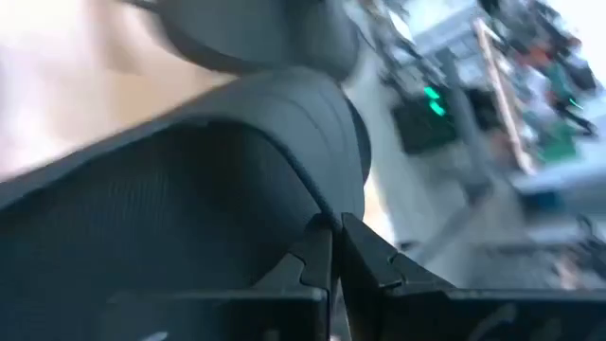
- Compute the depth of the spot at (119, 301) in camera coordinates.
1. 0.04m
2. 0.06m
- 1.
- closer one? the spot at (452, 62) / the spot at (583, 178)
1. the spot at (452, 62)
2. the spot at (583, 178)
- 1.
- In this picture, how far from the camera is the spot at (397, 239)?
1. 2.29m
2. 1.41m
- 1.
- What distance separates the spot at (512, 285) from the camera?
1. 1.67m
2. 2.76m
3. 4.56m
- 2.
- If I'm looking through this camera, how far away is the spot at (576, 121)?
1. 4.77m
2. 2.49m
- 2.
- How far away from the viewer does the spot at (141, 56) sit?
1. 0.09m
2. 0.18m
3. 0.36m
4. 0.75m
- 3.
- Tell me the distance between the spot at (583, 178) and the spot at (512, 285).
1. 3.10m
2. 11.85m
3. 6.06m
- 1.
